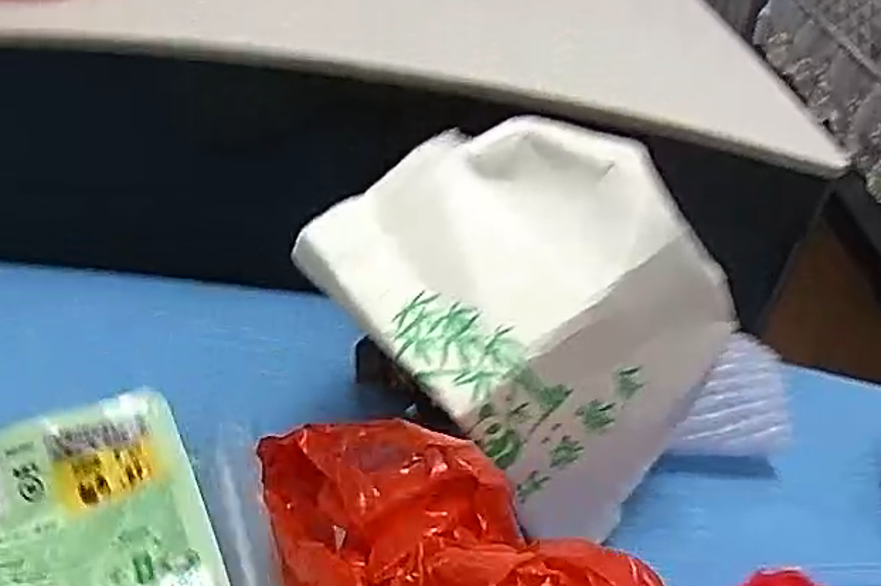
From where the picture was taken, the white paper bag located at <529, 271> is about 8.9 inches away.
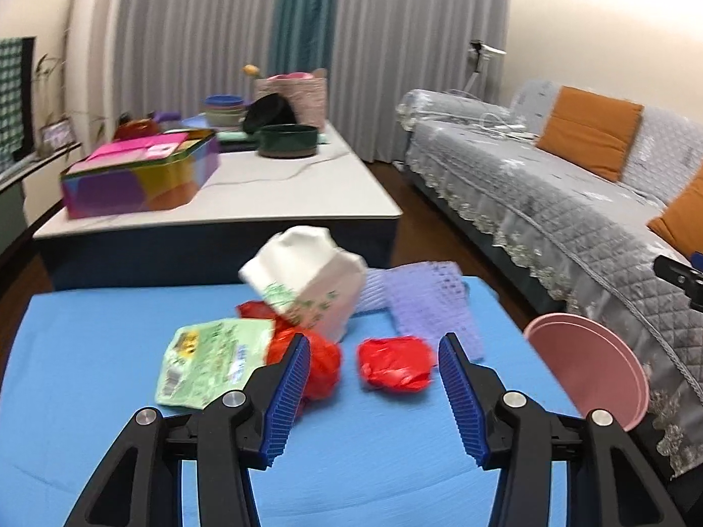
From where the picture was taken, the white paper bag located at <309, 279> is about 11.6 inches away.
